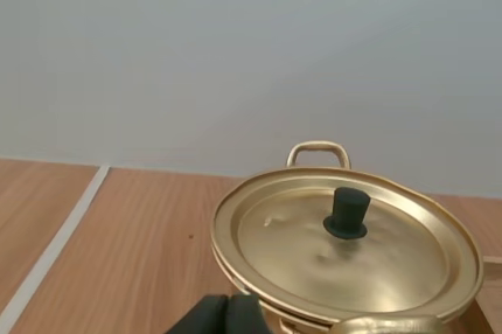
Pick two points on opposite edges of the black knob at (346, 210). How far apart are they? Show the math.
Actual span ≈ 3.2 cm
Edge pixels: (343, 238), (350, 187)
Span in the image = √((350 − 343)² + (238 − 187)²) = 51 px
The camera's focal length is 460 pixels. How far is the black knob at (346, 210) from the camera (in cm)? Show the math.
Distance = focal length × actual span ÷ span in the image = 460 × 3.2 ÷ 51 = 28.9 cm
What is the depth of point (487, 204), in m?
0.50
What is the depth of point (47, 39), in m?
0.41
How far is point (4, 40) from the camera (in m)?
0.41
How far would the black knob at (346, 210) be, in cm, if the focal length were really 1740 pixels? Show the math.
Distance = focal length × actual span ÷ span in the image = 1740 × 3.2 ÷ 51 = 109.2 cm
